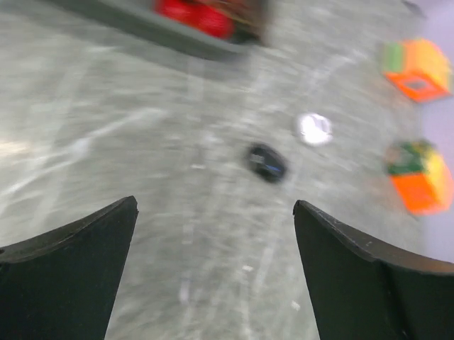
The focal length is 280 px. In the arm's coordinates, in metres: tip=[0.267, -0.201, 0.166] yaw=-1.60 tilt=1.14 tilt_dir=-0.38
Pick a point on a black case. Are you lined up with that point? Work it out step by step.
Black case: pixel (267, 162)
Spot straight below the gripper: (127, 206)
Gap right in the picture ~ 0.158 m
Gap up in the picture ~ 0.057 m
Picture right, in the arm's axes = (cos(yaw), sin(yaw)) = (cos(-1.60), sin(-1.60)) = (-0.029, -1.000)
Picture up, in the arm's axes = (-sin(yaw), cos(yaw)) = (1.000, -0.029)
Move = gap right * picture right + gap up * picture up = 0.158 * (-0.029, -1.000) + 0.057 * (1.000, -0.029) = (0.052, -0.160) m
New position = tip + move = (0.267, -0.201) + (0.052, -0.160) = (0.319, -0.361) m
Length of the move = sqrt(0.052**2 + (-0.160)**2) = 0.168 m
Lined up (within 0.02 m)? 0.168 >= 0.02, so no
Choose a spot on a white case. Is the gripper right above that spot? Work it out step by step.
White case: pixel (313, 127)
Spot straight below the gripper: (127, 206)
Gap right in the picture ~ 0.249 m
Gap up in the picture ~ 0.118 m
Picture right, in the arm's axes = (cos(yaw), sin(yaw)) = (cos(-1.60), sin(-1.60)) = (-0.029, -1.000)
Picture up, in the arm's axes = (-sin(yaw), cos(yaw)) = (1.000, -0.029)
Move = gap right * picture right + gap up * picture up = 0.249 * (-0.029, -1.000) + 0.118 * (1.000, -0.029) = (0.111, -0.252) m
New position = tip + move = (0.267, -0.201) + (0.111, -0.252) = (0.378, -0.453) m
Length of the move = sqrt(0.111**2 + (-0.252)**2) = 0.275 m
Lined up (within 0.02 m)? 0.275 >= 0.02, so no
